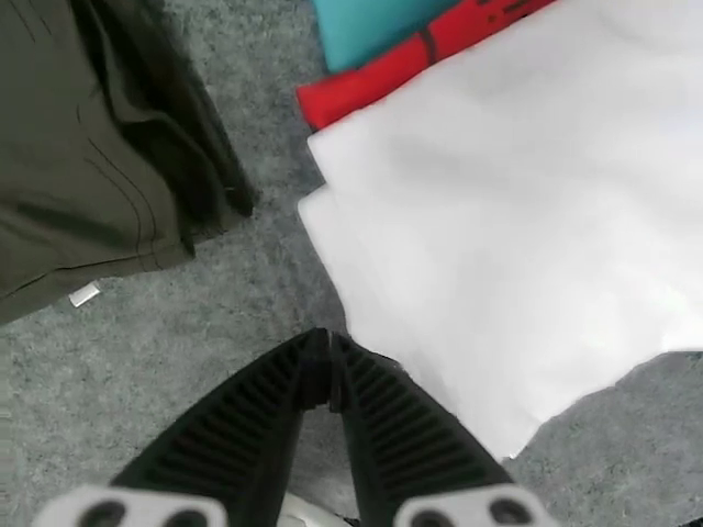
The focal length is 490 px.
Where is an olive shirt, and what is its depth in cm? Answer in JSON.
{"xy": [89, 144], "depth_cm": 20.9}
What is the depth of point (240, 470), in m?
0.09
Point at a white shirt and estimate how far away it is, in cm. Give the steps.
Position in the image: (516, 220)
Edge pixels: (460, 53), (638, 363)
Span in the image = sqrt((638 - 460)**2 + (363 - 53)**2) = 357 px
Actual span ~ 12.8 cm
Depth = focal length * actual span / span in the image = 490 * 12.8 / 357 = 17.6 cm
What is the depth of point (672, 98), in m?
0.15
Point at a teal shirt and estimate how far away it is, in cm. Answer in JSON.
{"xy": [374, 22], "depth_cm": 17.0}
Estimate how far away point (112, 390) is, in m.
0.26
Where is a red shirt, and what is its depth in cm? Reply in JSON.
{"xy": [385, 77], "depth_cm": 16.3}
